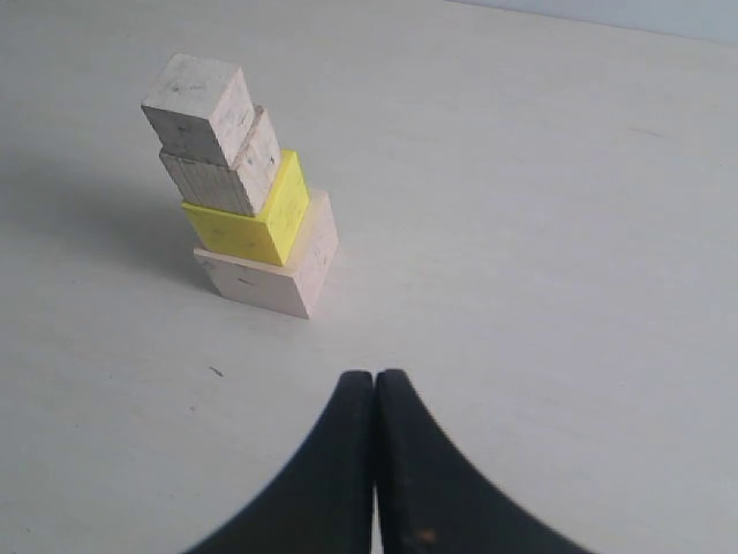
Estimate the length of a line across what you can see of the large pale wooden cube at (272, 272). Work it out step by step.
True size ≈ 10.6 cm
Endpoints: (224, 297), (337, 241)
Apparent size = sqrt((337 - 224)^2 + (297 - 241)^2) = 126 px
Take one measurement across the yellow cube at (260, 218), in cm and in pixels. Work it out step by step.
True size ≈ 8.3 cm
Endpoints: (206, 247), (308, 194)
Apparent size = sqrt((308 - 206)^2 + (247 - 194)^2) = 115 px
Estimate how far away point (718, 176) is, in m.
0.51
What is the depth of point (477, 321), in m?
0.46
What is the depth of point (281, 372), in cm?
45.4
